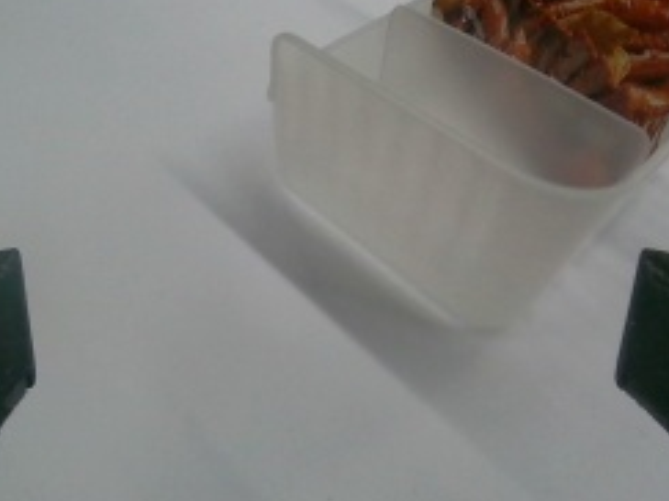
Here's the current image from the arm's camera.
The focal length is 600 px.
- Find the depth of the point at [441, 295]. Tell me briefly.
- Looks like 9.6 inches.
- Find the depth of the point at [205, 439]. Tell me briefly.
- Looks like 8.2 inches.
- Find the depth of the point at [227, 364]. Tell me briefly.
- Looks like 8.9 inches.
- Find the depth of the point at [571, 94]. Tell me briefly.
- Looks like 9.7 inches.
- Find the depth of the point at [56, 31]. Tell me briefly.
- Looks like 13.9 inches.
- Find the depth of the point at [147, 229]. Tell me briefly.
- Looks like 10.3 inches.
